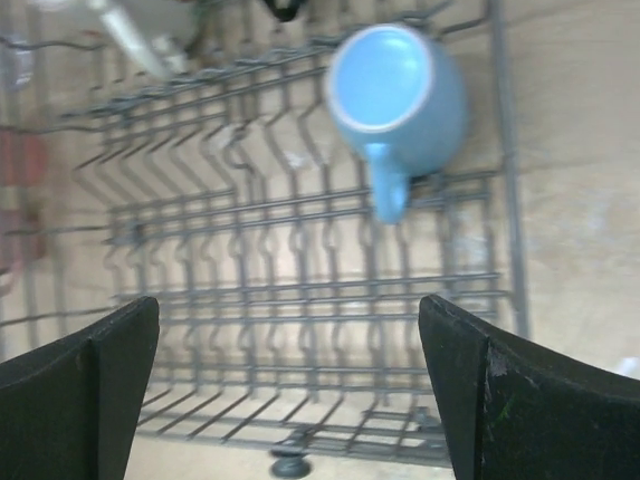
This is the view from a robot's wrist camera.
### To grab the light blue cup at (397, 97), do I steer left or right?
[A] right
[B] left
[A] right

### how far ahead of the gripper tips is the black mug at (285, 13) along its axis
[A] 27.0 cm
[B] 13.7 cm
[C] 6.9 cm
[A] 27.0 cm

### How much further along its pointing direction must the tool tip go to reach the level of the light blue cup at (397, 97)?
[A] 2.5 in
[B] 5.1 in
[B] 5.1 in

